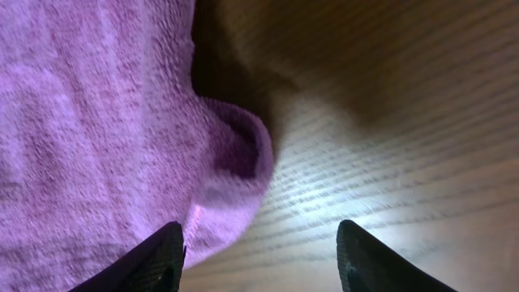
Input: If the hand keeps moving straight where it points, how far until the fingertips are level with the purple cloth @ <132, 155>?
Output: 4.1 centimeters
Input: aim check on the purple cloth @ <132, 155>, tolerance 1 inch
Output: no
